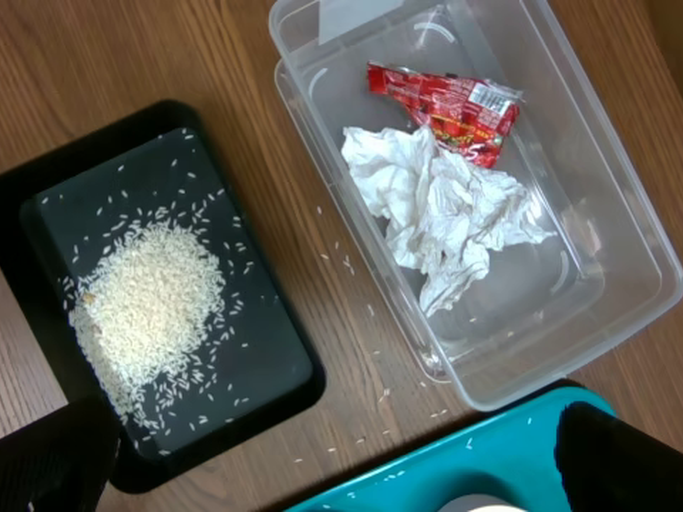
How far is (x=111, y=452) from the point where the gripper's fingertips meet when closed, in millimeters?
47

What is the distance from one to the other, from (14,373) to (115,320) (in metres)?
0.094

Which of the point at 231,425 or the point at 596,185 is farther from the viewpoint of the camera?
the point at 231,425

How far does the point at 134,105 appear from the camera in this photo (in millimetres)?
400

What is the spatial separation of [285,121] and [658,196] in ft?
1.193

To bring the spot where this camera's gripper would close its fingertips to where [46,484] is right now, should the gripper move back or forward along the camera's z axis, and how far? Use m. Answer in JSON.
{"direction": "back", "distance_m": 0.021}

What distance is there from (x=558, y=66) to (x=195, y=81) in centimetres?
29.7

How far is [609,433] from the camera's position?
0.079m

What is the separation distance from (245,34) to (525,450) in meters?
0.453

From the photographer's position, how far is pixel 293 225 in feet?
1.345

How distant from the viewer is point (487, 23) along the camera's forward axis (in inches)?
15.92

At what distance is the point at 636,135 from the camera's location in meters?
0.446

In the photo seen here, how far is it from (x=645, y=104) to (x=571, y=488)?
47.7cm

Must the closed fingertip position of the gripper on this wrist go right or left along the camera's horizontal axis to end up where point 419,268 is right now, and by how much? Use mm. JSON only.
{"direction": "right", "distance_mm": 67}

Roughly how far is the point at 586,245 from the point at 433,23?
247 millimetres

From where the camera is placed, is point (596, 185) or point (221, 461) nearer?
point (596, 185)

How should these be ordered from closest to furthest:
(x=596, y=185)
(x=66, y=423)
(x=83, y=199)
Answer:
(x=66, y=423)
(x=596, y=185)
(x=83, y=199)

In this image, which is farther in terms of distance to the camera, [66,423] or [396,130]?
[396,130]

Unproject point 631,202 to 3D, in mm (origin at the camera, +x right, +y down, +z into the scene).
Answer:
(210, -39, 335)

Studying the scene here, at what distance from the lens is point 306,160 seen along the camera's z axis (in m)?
0.413

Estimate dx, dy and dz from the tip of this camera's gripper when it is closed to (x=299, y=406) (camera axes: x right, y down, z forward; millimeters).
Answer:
(-35, 96, 305)

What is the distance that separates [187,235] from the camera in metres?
0.397

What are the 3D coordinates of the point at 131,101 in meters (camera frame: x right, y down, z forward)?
(-0.183, -0.135, 0.400)

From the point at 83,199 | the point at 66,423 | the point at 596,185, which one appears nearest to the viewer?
the point at 66,423

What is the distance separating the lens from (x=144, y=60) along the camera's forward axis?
40.3cm

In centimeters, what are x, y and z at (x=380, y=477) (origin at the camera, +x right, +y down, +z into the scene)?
(3.4, 19.5, 40.5)

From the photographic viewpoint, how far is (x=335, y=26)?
0.373 m
